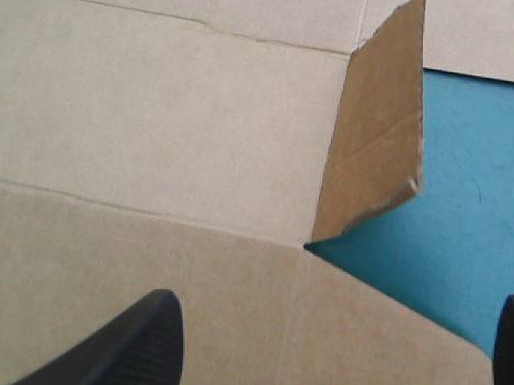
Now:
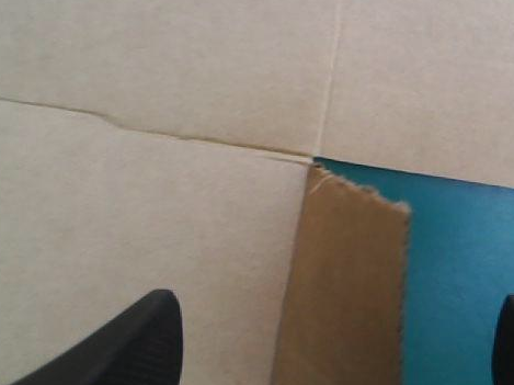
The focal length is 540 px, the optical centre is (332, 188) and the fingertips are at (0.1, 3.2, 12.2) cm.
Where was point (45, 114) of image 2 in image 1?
[164, 21]
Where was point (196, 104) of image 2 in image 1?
[271, 17]
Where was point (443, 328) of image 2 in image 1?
[445, 190]
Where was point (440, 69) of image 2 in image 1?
out of view
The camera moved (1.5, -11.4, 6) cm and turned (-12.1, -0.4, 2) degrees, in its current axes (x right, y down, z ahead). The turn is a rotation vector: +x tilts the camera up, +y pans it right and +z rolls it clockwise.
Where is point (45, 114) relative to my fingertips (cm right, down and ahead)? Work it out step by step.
Same point in image 1: (164, 21)
Lens distortion: small
Without the rotation = (164, 21) rotated by (12.1, 0.4, -2) degrees = (144, -107)
Disparity in y = -107 − 114 = -221 px
Pixels from centre = -107 − 188 = -295 px
Depth = (focal length × move down − pixels from centre × move ahead) ÷ disparity = (540 × (-11.4) − (-295) × 6) ÷ (-221) = (-6156 − (-1770)) ÷ (-221) = -4386 ÷ (-221) = 19.8 cm
Right of the camera = (x − centre x) × depth ÷ focal length = (45 − 332) × 19.8 ÷ 540 = -10.5 cm
Down from the camera = (y − centre y) × depth ÷ focal length = (114 − 188) × 19.8 ÷ 540 = -2.7 cm
From the fingertips = (right, down, depth) − fingertips = (-10.5, -2.7, 19.8) − (0.1, 3.2, 12.2) = (-10.6, -5.9, 7.6) cm
Between the fingers? no
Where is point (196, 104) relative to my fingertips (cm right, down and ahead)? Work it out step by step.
Same point in image 1: (271, 17)
Lens distortion: small
Without the rotation = (271, 17) rotated by (12.1, 0.4, -2) degrees = (261, -117)
Disparity in y = -117 − 104 = -221 px
Pixels from centre = -117 − 188 = -305 px
Depth = (focal length × move down − pixels from centre × move ahead) ÷ disparity = (540 × (-11.4) − (-305) × 6) ÷ (-221) = (-6156 − (-1830)) ÷ (-221) = -4326 ÷ (-221) = 19.6 cm
Right of the camera = (x − centre x) × depth ÷ focal length = (196 − 332) × 19.6 ÷ 540 = -4.9 cm
Down from the camera = (y − centre y) × depth ÷ focal length = (104 − 188) × 19.6 ÷ 540 = -3.0 cm
From the fingertips = (right, down, depth) − fingertips = (-4.9, -3.0, 19.6) − (0.1, 3.2, 12.2) = (-5.0, -6.2, 7.4) cm
Between the fingers? no
